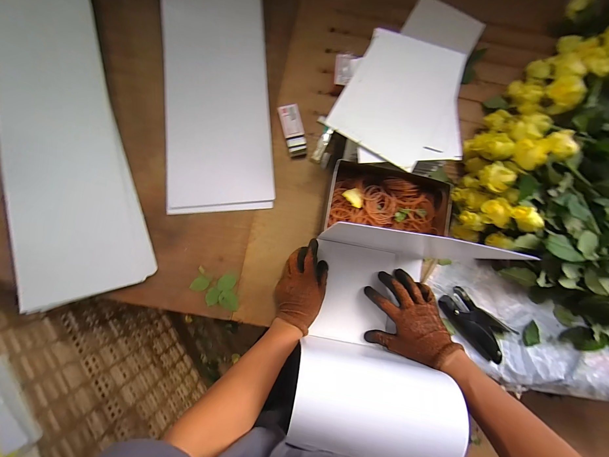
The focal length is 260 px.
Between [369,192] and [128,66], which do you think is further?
[128,66]

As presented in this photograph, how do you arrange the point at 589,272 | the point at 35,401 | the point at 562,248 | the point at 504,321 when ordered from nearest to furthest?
1. the point at 562,248
2. the point at 589,272
3. the point at 504,321
4. the point at 35,401

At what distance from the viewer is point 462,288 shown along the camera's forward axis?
49.8cm

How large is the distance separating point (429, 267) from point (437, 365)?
188 mm

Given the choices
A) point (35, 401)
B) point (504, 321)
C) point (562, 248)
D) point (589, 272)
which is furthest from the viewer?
point (35, 401)

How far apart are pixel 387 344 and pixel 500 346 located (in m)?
0.253

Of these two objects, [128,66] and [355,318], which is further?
[128,66]

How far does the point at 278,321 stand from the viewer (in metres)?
0.432

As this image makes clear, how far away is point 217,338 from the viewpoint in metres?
1.241

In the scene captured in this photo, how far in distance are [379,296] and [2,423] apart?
0.761 m

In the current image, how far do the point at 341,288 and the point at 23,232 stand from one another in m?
0.612

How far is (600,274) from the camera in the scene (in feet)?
1.475

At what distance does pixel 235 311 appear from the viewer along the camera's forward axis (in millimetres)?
504

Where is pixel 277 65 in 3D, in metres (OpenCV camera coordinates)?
(-0.059, -0.357, 0.562)

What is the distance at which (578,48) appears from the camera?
52.9cm

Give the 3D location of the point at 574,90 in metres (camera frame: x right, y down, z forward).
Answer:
(0.451, -0.231, 0.429)

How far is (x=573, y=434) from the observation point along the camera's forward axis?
118.9cm

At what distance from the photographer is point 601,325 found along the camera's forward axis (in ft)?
1.635

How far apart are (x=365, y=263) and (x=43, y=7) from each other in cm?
93.5

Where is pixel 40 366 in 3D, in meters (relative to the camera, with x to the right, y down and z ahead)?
(-0.654, 0.340, 0.635)

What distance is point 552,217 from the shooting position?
1.418ft

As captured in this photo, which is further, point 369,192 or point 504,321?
point 504,321

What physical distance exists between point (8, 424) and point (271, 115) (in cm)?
80.2
